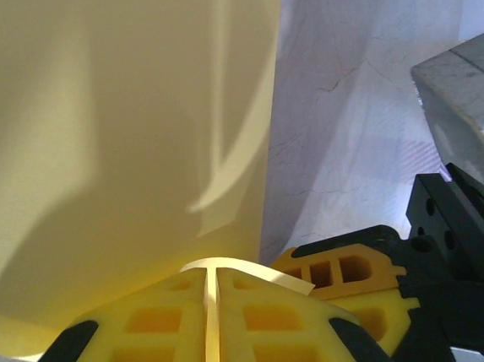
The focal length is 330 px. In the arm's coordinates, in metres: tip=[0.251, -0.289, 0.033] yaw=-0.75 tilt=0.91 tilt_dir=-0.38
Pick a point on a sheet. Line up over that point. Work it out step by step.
Sheet: pixel (112, 126)
Spot straight below the gripper: (174, 269)
Gap right in the image ≈ -0.020 m
Gap up in the image ≈ 0.045 m
Image right, in the arm's axes = (cos(yaw), sin(yaw)) = (cos(-0.75), sin(-0.75)) = (0.732, -0.682)
Image up, in the arm's axes = (-sin(yaw), cos(yaw)) = (0.682, 0.732)
Move = gap right * image right + gap up * image up = -0.020 * (0.732, -0.682) + 0.045 * (0.682, 0.732) = (0.016, 0.047) m
Goal = tip + move = (0.251, -0.289) + (0.016, 0.047) = (0.267, -0.242) m
Length of the move = sqrt(0.016^2 + 0.047^2) = 0.050 m
Lined up before the move (within 0.02 m)? 0.050 >= 0.02, so no
